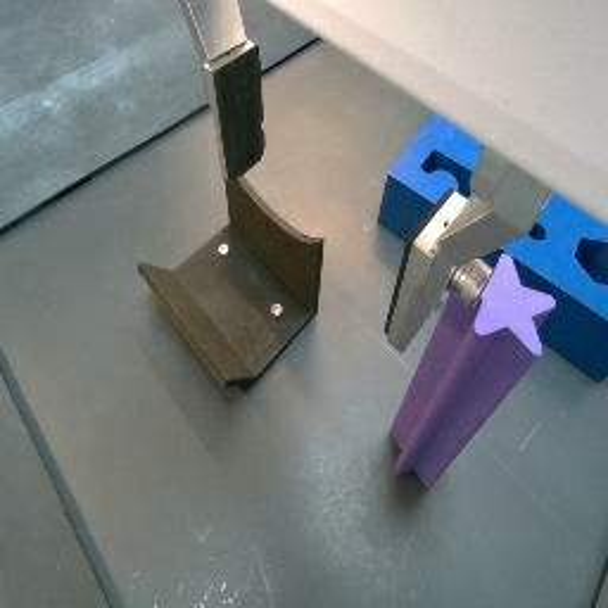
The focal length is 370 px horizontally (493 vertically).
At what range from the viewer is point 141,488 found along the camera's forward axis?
0.890 ft

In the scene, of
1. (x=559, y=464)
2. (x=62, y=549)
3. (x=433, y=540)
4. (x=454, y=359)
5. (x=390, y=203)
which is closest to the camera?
(x=454, y=359)

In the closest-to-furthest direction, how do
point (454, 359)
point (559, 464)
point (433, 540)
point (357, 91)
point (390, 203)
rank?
1. point (454, 359)
2. point (433, 540)
3. point (559, 464)
4. point (390, 203)
5. point (357, 91)

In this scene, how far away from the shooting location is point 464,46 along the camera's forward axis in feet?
0.216

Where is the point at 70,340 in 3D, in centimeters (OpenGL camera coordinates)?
(-20.1, -2.5, -32.5)

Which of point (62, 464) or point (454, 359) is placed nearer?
point (454, 359)

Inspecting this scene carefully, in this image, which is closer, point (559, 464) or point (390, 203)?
point (559, 464)

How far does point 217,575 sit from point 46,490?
12.8 cm

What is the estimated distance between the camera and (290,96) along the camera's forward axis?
503mm

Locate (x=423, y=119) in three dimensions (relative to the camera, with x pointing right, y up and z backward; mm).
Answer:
(167, 182, -486)

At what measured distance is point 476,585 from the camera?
249 mm

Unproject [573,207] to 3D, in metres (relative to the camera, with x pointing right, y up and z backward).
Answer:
(0.260, 0.068, -0.345)

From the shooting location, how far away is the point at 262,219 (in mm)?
328

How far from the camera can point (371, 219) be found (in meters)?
0.401

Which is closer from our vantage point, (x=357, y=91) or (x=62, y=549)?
(x=62, y=549)

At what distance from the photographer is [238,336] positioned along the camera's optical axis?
0.324 m

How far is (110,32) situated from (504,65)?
1.590ft

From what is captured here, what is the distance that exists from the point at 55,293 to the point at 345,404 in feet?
0.921

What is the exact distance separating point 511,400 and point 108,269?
1.248ft

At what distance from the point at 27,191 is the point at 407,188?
1.289 feet

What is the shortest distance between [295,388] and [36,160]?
13.14 inches

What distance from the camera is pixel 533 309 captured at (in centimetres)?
16.6

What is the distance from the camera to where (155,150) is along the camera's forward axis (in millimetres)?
445
